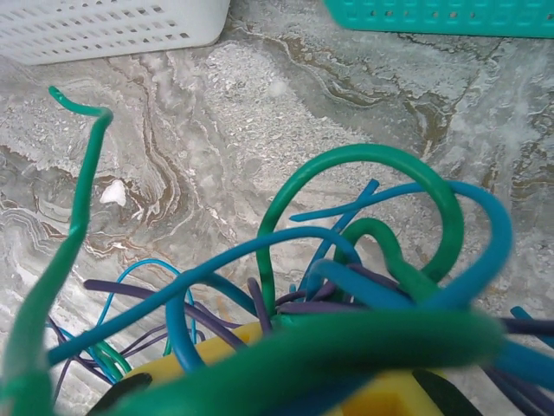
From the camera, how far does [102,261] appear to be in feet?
0.683

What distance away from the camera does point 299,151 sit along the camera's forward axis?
194 millimetres

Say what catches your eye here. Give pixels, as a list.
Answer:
- cables [363,286]

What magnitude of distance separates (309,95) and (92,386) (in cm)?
20.6

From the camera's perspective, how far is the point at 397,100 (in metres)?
0.187

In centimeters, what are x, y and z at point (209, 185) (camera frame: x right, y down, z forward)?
(-4.2, -1.4, 20.4)

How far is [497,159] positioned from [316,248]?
0.098m

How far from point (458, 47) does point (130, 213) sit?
217mm

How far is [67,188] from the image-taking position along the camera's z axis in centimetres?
23.7

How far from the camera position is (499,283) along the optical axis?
0.145m

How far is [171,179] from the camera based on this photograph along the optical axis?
0.700 feet

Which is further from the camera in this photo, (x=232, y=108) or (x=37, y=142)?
(x=37, y=142)

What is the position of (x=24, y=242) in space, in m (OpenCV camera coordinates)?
(-0.176, 0.023, 0.232)

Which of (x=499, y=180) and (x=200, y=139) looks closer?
(x=499, y=180)

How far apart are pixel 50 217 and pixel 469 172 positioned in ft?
0.859

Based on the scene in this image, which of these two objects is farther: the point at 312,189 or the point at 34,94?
the point at 34,94

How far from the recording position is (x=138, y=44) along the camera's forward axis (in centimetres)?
23.8

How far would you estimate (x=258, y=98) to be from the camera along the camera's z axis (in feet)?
0.703
